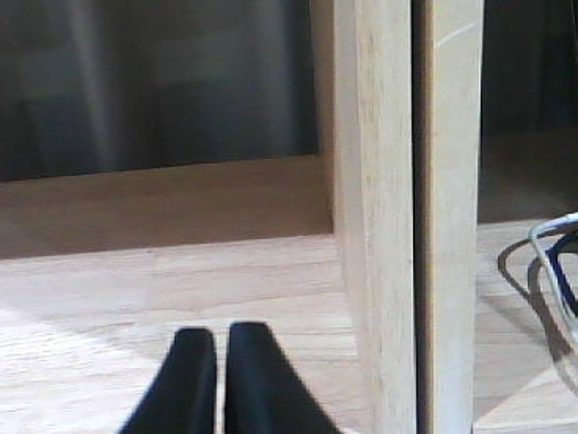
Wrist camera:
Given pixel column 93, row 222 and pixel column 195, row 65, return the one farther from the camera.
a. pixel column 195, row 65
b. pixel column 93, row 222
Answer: a.
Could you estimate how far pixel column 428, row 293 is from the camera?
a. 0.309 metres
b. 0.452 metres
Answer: a.
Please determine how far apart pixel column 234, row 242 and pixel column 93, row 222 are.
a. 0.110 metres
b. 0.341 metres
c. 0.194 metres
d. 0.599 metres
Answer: a.
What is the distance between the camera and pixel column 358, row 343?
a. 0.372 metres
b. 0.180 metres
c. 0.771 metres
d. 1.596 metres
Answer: a.
